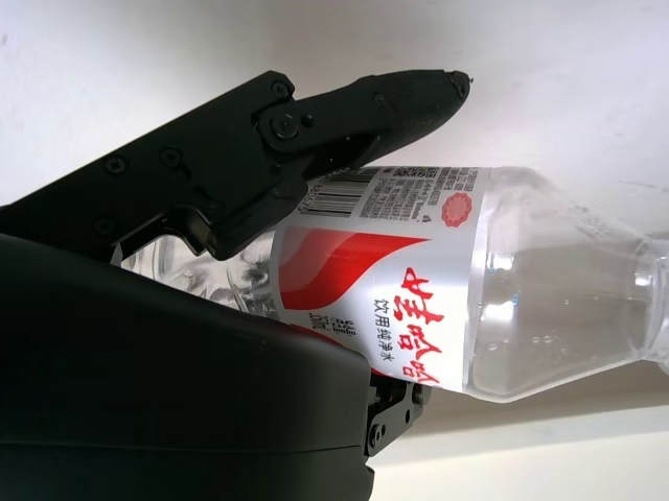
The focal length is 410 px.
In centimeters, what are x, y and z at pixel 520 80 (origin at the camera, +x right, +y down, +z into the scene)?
(10.0, -9.7, 23.2)

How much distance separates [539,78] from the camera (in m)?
0.232

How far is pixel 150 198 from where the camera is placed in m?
0.071

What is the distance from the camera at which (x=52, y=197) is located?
0.064 metres

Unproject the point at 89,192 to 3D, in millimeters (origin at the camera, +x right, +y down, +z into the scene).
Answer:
(-41, -10, 67)

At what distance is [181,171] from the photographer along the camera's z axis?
0.074 m

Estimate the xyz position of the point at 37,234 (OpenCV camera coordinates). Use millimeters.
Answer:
(-47, -3, 63)

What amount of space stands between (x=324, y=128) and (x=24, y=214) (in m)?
0.054

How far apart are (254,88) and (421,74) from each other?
0.042 meters

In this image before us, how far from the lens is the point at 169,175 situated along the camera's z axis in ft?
0.238

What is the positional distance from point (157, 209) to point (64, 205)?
1.4 cm

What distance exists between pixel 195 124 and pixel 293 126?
0.018 metres

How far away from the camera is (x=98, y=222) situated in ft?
0.219

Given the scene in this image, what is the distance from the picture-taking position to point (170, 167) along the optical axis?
2.87 inches

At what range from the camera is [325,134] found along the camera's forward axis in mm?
85

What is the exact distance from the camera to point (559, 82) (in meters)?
0.237
